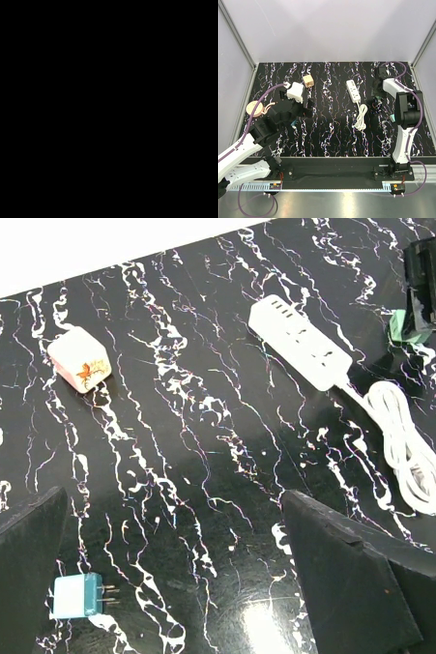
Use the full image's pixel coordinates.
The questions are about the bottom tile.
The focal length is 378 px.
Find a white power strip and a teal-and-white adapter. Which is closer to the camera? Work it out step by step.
White power strip: pixel (300, 345), depth ≈ 50.5 cm
Teal-and-white adapter: pixel (80, 596), depth ≈ 37.9 cm
Comparison: 37.9 < 50.5
Closer to the camera: teal-and-white adapter
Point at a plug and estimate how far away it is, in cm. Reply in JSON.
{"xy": [400, 323], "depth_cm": 51.8}
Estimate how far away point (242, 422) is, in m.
0.49
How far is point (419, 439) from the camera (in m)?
0.43
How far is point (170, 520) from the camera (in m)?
0.44
